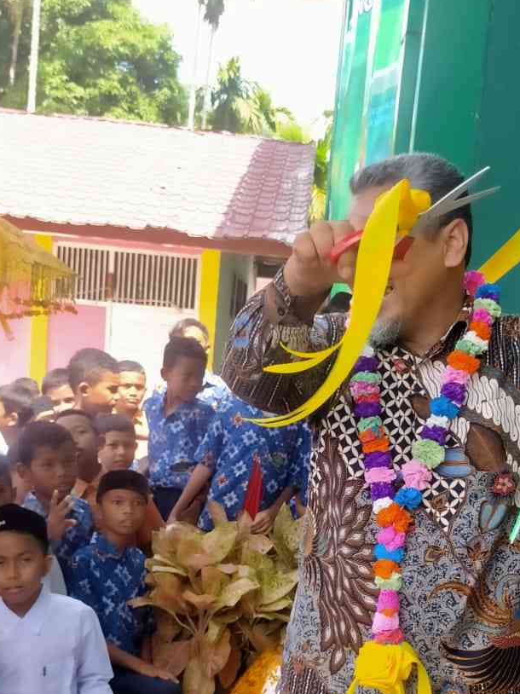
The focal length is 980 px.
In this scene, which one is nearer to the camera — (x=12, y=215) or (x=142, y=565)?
(x=142, y=565)

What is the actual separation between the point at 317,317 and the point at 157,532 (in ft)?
5.93

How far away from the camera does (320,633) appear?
5.02 feet

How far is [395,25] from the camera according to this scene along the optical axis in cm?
322

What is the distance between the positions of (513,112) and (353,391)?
4.84ft

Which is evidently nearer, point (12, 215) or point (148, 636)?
point (148, 636)

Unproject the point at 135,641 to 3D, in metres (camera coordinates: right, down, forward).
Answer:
(-0.41, 0.96, 3.18)

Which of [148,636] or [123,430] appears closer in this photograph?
[148,636]

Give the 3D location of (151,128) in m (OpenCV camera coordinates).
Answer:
(-1.22, -2.46, 11.64)

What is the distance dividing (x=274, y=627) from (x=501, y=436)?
5.91 ft

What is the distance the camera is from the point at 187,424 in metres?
3.92

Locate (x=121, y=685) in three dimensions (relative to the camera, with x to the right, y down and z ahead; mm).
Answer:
(-430, 1049, 3006)

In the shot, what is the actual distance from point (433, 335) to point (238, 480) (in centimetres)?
184

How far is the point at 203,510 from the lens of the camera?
3.65m

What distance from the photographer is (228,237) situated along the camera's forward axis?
856cm

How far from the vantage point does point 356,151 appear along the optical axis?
15.8ft

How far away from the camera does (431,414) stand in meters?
1.48

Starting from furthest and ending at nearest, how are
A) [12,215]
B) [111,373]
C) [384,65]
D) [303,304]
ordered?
[12,215], [111,373], [384,65], [303,304]

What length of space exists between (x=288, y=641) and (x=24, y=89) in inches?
1147

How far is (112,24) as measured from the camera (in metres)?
30.5

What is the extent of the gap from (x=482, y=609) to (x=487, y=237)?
1.45m

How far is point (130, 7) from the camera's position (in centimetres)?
3195

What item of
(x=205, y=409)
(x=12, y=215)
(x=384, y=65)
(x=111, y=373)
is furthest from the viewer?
(x=12, y=215)
